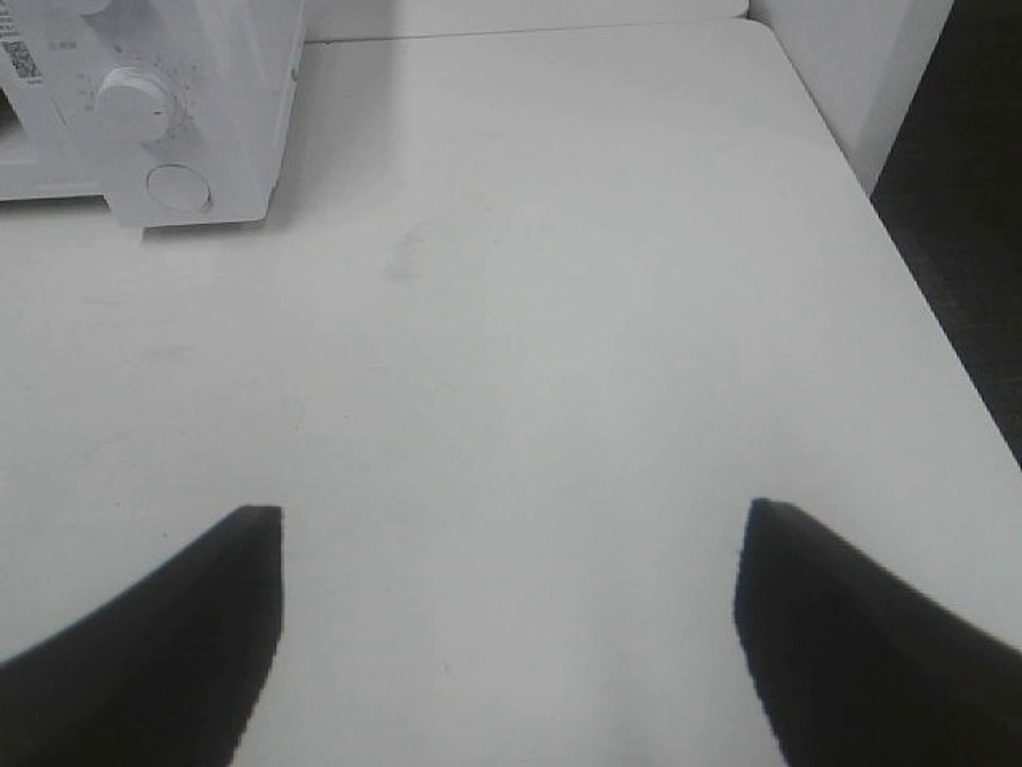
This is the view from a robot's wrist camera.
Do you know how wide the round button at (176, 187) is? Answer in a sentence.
The true width of the round button at (176, 187) is 0.04 m.
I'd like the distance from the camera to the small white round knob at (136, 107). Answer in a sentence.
The distance between the lens and the small white round knob at (136, 107) is 0.43 m.
